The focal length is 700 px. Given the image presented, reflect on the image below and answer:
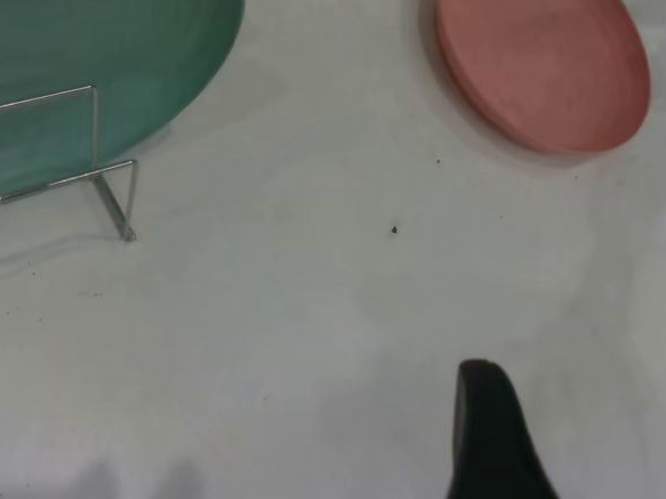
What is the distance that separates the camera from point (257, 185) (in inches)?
16.61

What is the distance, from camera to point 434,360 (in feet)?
1.428

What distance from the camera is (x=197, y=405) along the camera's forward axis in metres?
0.367

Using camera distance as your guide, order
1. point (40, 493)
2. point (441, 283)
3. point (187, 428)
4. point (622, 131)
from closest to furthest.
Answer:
point (40, 493) < point (187, 428) < point (441, 283) < point (622, 131)

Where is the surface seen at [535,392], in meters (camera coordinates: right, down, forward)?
(0.133, 0.094, 0.460)

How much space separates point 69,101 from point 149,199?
0.247ft

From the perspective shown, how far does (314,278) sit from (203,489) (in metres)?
0.133

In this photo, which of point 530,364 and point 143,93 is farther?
point 530,364

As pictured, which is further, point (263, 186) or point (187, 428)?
point (263, 186)

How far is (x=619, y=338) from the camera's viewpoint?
1.659ft

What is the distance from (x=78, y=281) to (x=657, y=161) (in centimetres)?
46.5

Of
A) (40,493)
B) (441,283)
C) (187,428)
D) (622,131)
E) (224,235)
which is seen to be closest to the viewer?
(40,493)

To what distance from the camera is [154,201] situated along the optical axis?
1.286ft

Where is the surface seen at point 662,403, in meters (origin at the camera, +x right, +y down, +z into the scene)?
(0.236, 0.111, 0.503)

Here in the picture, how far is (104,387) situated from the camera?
0.352m

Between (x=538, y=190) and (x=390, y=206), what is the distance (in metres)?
0.130

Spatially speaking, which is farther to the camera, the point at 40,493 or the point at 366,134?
the point at 366,134

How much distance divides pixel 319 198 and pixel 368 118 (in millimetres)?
74

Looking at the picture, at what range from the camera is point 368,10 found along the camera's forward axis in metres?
0.501

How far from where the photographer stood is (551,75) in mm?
555

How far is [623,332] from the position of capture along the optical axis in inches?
20.03

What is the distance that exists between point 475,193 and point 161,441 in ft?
0.879

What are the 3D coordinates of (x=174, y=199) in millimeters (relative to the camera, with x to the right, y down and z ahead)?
(-90, -28, 397)
